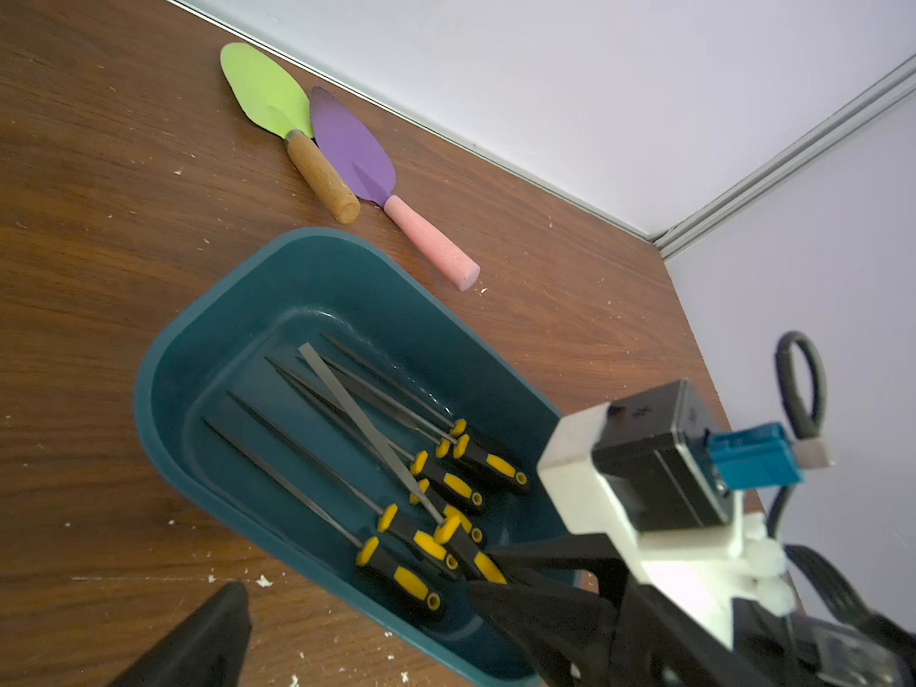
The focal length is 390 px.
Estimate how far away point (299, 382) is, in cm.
24.9
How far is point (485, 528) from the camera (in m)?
0.275
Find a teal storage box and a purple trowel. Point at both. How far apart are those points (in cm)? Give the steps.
Teal storage box: pixel (319, 282), depth ≈ 25.1 cm
Purple trowel: pixel (349, 144), depth ≈ 35.3 cm
Offset across the image ≈ 14.1 cm
Depth offset = 35.3 - 25.1 = 10.2 cm
Total distance = √(offset across the image² + depth offset²) = √(14.1² + 10.2²) = 17.4 cm
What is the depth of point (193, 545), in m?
0.194
